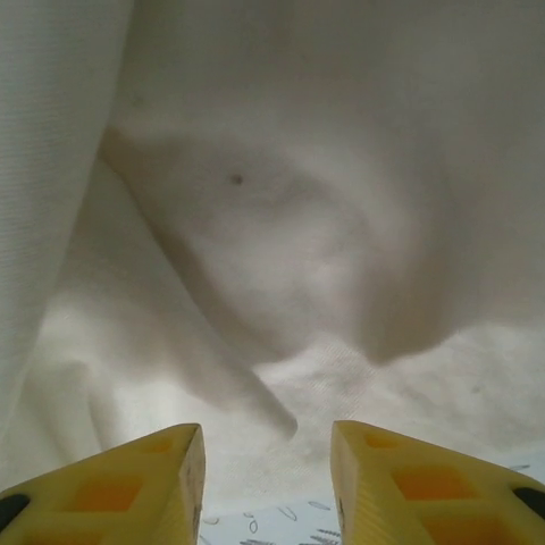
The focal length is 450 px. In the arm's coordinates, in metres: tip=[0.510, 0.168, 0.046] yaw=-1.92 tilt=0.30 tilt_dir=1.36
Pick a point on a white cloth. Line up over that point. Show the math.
White cloth: pixel (345, 210)
Where the gripper would land: (297, 359)
Offset right in the image ≈ 0.010 m
Offset up in the image ≈ 0.042 m
Image right, in the arm's axes = (cos(yaw), sin(yaw)) = (cos(-1.92), sin(-1.92)) = (-0.342, -0.940)
Image up, in the arm's axes = (-sin(yaw), cos(yaw)) = (0.940, -0.342)
Move = offset right × image right + offset up × image up = 0.010 × (-0.342, -0.940) + 0.042 × (0.940, -0.342) = (0.036, -0.024) m
Goal = tip + move = (0.510, 0.168) + (0.036, -0.024) = (0.546, 0.144) m
Distance to move = √(0.036² + (-0.024)²) = 0.043 m
Lined up to begin with (within 0.02 m)? 0.043 ≥ 0.02, so no
